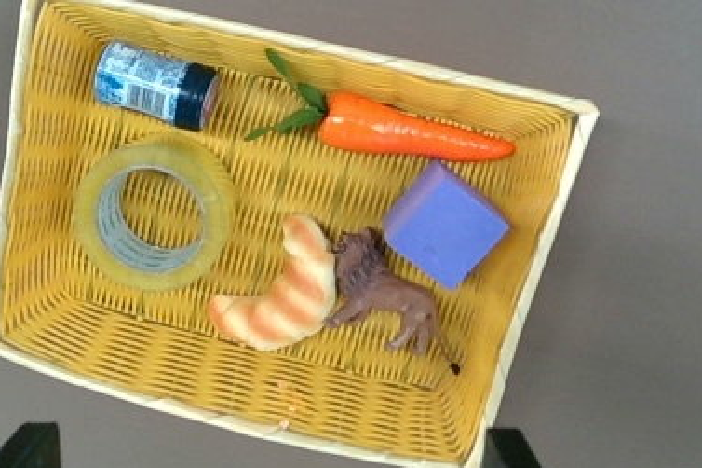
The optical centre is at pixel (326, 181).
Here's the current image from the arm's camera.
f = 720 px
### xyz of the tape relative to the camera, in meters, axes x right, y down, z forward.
(-0.147, 0.060, 0.537)

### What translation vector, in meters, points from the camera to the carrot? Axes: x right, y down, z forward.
(0.018, -0.043, 0.515)

